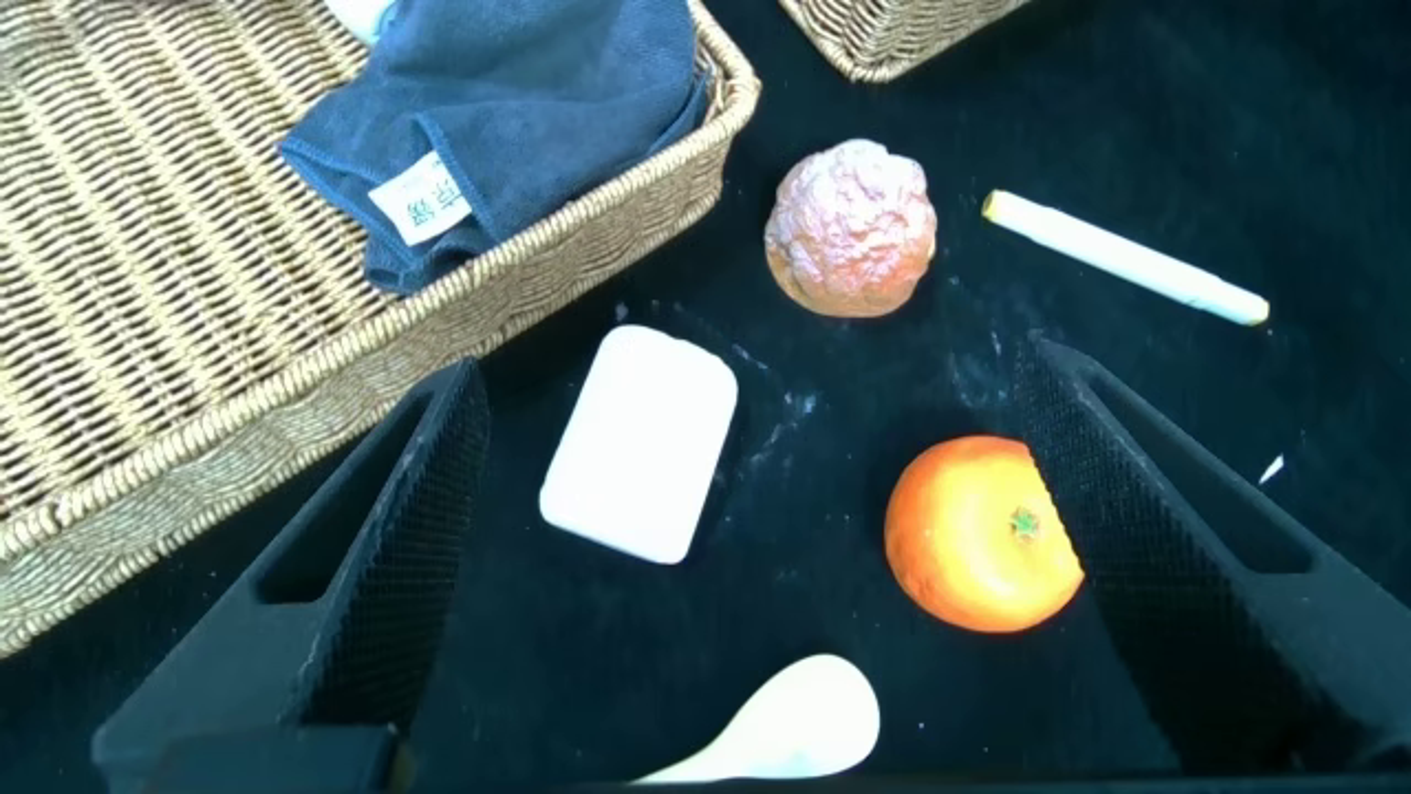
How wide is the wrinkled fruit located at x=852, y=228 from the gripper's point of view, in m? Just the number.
0.071
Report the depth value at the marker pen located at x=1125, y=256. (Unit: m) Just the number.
0.352
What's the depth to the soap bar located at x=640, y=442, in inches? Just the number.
10.7
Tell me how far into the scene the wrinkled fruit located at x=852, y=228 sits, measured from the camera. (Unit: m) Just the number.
0.284
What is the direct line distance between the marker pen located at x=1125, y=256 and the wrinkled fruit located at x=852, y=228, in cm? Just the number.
16.6
